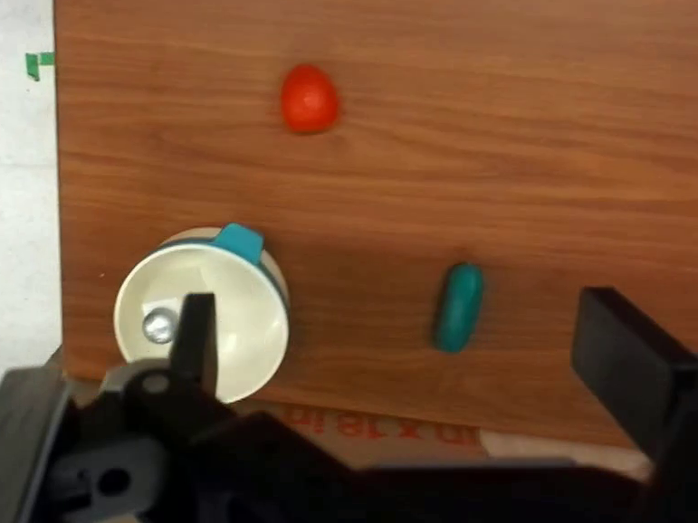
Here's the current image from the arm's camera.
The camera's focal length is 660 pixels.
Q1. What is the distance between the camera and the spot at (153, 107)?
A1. Maybe 19 inches.

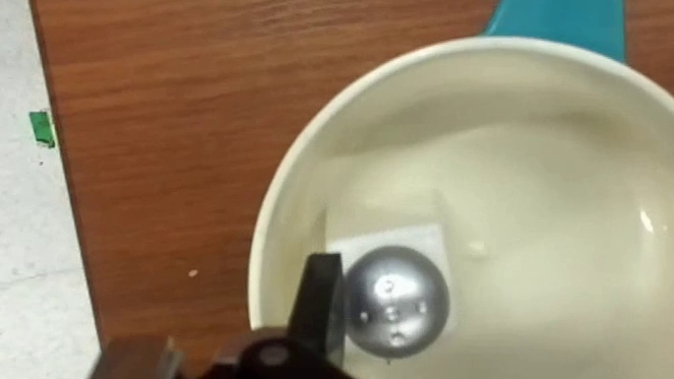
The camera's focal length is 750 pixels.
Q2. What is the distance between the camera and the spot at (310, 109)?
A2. Maybe 9 inches.

